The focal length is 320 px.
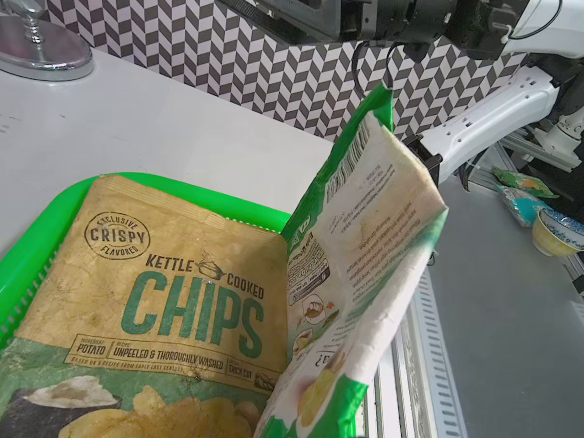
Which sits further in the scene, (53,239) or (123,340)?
(53,239)

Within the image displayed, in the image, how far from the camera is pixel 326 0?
0.229m

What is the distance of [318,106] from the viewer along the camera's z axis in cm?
72.3

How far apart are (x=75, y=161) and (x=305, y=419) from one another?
1.566 feet

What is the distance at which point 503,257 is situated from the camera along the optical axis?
23.54 inches

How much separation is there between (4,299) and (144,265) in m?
0.088

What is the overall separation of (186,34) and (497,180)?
779 mm

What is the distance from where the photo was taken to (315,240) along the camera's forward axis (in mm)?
228

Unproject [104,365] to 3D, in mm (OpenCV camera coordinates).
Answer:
(-123, 91, 210)

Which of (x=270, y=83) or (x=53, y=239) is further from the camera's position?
(x=270, y=83)

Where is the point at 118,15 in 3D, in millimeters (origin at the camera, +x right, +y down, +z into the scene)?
(-318, -345, 666)

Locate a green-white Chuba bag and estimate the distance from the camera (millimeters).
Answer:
(368, 253), 155 millimeters

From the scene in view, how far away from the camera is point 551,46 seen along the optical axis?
0.371 m

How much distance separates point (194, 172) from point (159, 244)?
240 mm

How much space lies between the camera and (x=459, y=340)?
0.429m

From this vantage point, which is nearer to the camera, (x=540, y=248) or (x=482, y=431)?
(x=482, y=431)

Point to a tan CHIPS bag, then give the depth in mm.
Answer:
(174, 293), 255 mm

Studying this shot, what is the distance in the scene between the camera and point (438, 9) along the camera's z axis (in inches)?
11.29

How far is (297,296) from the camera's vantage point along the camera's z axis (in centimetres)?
25.2
